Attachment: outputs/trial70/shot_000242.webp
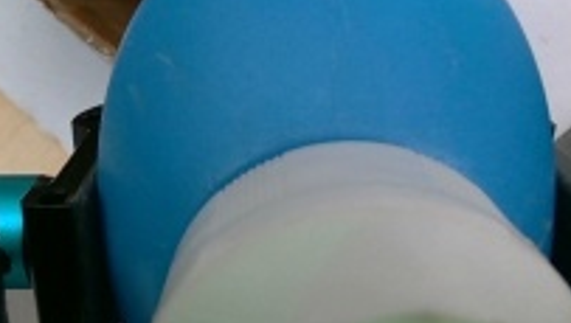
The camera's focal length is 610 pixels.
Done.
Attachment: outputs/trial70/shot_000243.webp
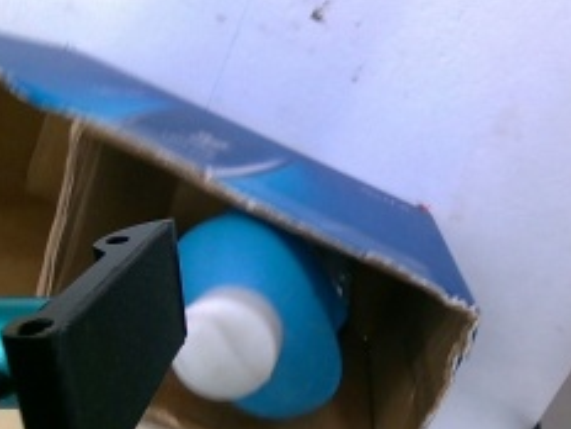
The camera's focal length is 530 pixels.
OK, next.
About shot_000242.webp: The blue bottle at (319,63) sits 7.7 cm from the camera.
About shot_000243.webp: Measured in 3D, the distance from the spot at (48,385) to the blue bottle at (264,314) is 10.1 cm.
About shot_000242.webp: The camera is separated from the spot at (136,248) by 8.2 cm.
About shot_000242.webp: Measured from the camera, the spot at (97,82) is 41.7 cm away.
